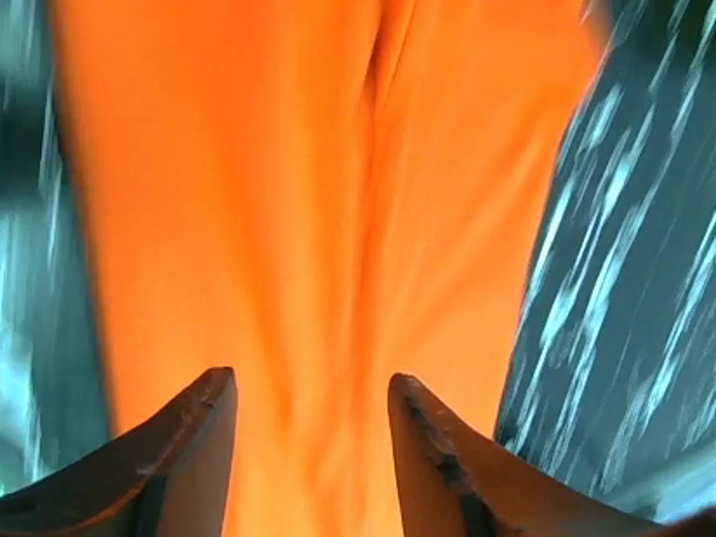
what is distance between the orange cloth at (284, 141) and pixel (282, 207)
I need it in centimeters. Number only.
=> 2.2
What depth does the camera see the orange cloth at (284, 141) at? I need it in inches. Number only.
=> 8.3
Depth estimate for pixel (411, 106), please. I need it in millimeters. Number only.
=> 239
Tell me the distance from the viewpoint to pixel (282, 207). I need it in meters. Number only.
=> 0.220
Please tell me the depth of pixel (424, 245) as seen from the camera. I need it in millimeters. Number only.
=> 280
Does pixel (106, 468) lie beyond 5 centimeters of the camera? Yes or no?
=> yes
